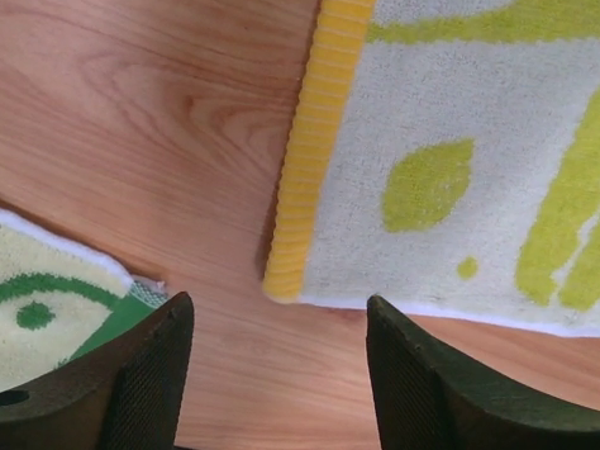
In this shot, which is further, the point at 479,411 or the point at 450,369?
the point at 450,369

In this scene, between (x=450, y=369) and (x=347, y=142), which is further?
(x=347, y=142)

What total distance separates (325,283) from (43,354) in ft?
0.37

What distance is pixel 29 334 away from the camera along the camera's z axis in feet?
0.58

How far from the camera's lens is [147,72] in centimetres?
14.0

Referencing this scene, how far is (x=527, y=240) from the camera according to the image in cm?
19.5

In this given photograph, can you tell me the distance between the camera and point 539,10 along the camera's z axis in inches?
5.66

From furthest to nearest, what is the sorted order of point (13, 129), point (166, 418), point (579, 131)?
point (579, 131) > point (13, 129) > point (166, 418)

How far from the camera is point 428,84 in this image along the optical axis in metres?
0.15

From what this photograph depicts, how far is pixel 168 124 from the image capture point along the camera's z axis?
0.490 ft

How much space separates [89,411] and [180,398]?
6.4cm

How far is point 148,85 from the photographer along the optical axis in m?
0.14

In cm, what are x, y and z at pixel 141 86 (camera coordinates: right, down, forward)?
(-4.6, -4.0, 14.2)

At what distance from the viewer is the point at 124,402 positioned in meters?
0.08

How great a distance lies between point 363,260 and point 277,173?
0.169 ft

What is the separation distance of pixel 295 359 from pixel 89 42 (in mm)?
149

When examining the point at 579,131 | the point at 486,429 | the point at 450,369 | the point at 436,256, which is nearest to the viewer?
the point at 486,429

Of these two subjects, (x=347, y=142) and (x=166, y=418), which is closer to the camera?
(x=166, y=418)

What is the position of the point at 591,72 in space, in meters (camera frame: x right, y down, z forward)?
(0.091, -0.047, 0.157)

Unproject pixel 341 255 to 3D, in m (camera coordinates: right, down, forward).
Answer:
(0.015, 0.012, 0.187)

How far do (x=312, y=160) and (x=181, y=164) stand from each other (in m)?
0.04

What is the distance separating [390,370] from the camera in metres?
0.11

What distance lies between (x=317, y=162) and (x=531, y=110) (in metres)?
0.07
